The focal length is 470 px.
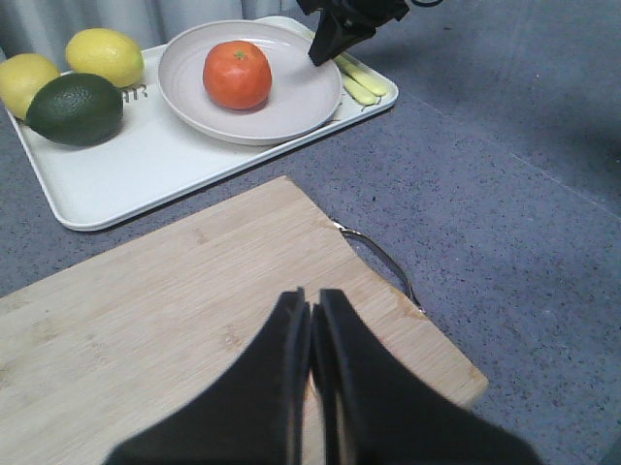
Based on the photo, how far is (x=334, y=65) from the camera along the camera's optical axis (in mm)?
561

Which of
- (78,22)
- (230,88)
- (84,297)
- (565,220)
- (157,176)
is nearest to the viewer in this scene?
(84,297)

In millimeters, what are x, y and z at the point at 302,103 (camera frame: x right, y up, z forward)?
(-10, 124, 545)

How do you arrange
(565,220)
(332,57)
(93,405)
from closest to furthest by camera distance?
1. (93,405)
2. (565,220)
3. (332,57)

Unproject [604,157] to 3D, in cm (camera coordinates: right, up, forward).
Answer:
(29.4, 5.4, 48.1)

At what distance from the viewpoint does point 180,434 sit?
0.061 m

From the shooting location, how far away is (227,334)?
32.2cm

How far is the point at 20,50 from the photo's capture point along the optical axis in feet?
1.897

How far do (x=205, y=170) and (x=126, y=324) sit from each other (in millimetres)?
177

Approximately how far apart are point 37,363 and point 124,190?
176 millimetres

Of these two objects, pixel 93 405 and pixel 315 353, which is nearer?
pixel 315 353

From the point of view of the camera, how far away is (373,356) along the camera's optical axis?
0.085 m

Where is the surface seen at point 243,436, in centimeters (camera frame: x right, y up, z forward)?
(-0.9, -2.8, 6.0)

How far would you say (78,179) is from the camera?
448 millimetres

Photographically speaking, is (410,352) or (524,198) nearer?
(410,352)

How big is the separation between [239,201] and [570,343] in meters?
0.274

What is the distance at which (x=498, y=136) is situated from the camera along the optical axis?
506 mm

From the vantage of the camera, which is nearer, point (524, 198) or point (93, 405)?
point (93, 405)

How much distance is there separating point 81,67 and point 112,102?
90 mm

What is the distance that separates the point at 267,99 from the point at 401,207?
21.8 cm

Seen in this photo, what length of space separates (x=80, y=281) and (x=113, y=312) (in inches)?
1.60

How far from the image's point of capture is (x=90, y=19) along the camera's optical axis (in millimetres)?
617

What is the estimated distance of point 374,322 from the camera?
12.87 inches
